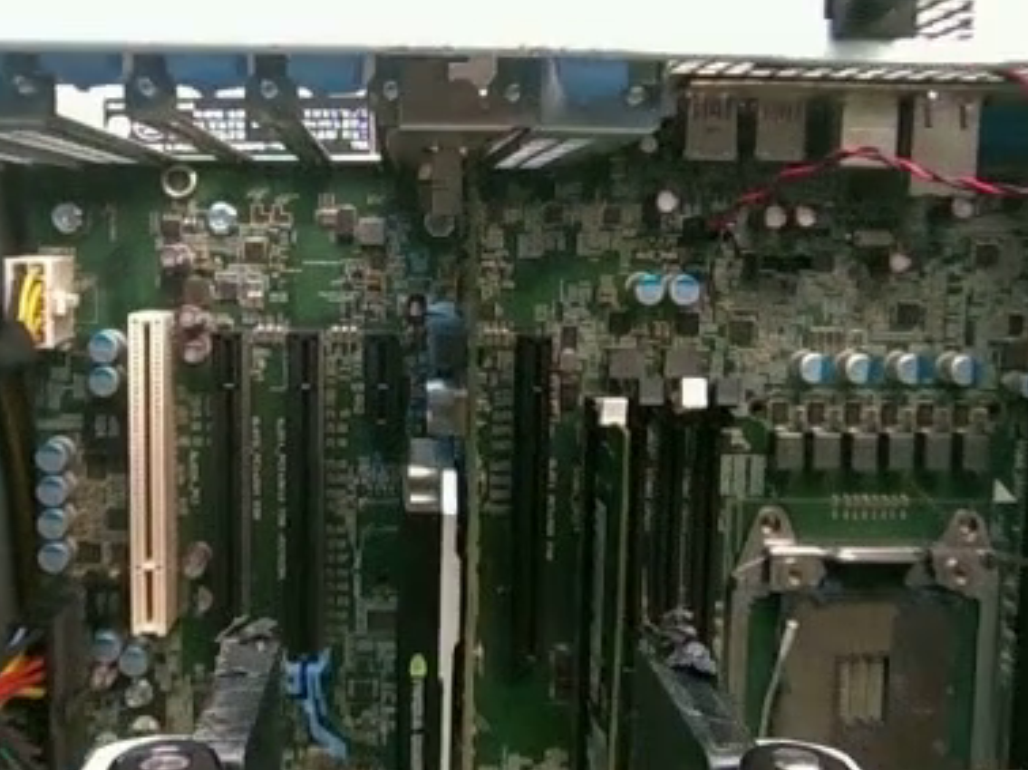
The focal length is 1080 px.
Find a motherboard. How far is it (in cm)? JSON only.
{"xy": [711, 376], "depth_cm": 29.4}
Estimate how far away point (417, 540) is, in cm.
22.6
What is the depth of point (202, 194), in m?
0.289
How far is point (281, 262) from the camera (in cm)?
29.1
